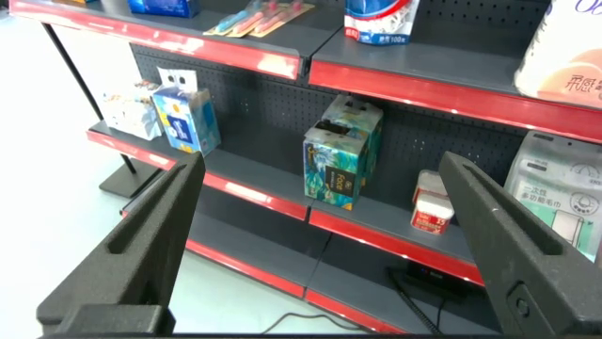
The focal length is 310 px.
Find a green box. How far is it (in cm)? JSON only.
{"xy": [340, 155], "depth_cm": 67.6}
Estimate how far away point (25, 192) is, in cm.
154.9
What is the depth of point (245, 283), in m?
1.151
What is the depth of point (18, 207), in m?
1.477
